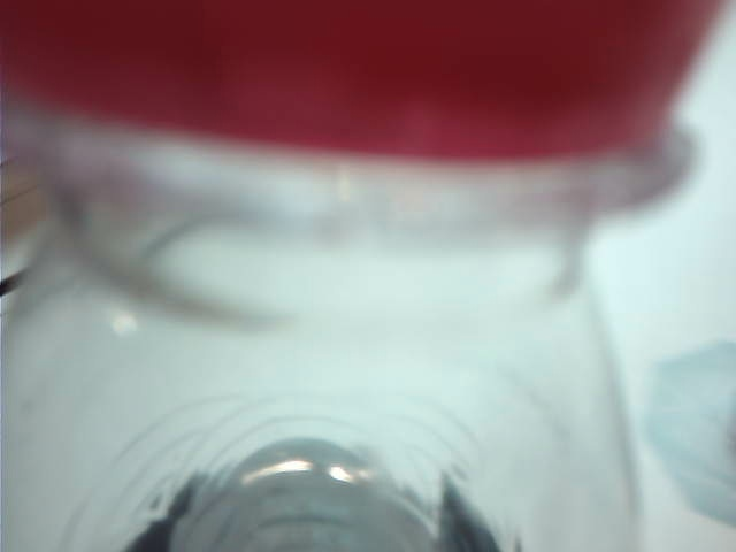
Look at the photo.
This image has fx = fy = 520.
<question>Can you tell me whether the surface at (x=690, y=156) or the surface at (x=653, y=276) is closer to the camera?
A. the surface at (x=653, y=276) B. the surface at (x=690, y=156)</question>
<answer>A</answer>
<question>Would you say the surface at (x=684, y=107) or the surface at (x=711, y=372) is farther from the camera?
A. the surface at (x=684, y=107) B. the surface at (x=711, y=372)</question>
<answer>A</answer>
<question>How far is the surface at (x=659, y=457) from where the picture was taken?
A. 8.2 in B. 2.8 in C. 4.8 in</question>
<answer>A</answer>
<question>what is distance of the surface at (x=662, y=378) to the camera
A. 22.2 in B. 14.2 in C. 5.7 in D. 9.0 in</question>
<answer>D</answer>
